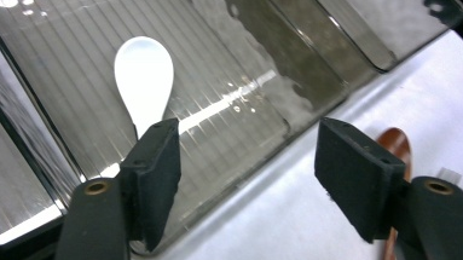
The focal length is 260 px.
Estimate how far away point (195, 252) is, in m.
0.181
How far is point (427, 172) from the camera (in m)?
0.257
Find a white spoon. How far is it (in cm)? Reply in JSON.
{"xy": [144, 68], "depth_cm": 19.7}
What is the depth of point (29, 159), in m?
0.175
